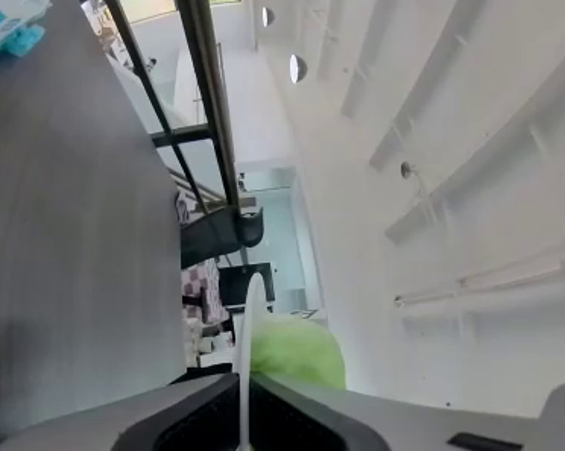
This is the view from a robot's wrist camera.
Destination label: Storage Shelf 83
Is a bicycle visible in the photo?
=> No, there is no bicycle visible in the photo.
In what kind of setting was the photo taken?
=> The photo was taken indoors, in a room with a white ceiling.
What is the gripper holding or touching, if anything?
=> The gripper has a thin, white, curved object between its dark fingers.
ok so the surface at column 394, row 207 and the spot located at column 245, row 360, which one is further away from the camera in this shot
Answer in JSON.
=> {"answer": "surface at column 394, row 207"}
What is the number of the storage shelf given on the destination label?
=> Shelf 83
